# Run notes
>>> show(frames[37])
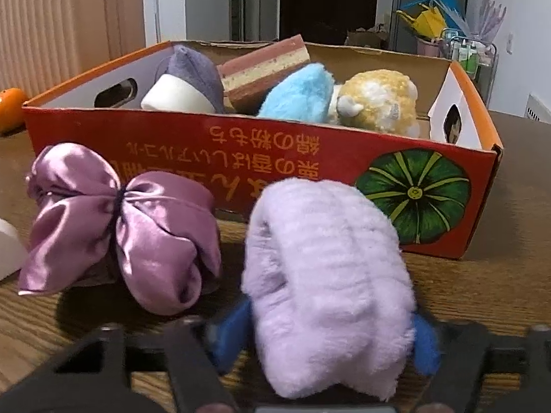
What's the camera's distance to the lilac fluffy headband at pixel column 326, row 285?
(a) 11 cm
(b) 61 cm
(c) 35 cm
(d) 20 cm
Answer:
(a)
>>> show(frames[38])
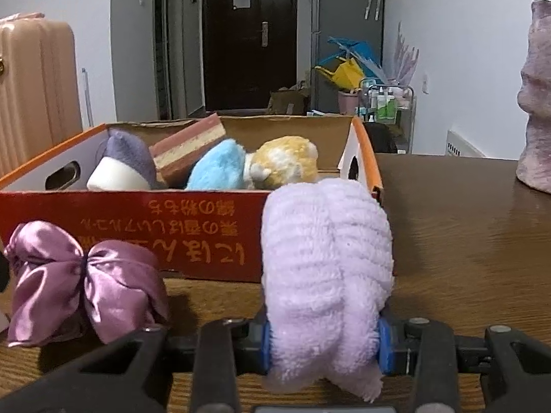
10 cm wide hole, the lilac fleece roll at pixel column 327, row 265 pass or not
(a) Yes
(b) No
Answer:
(a)
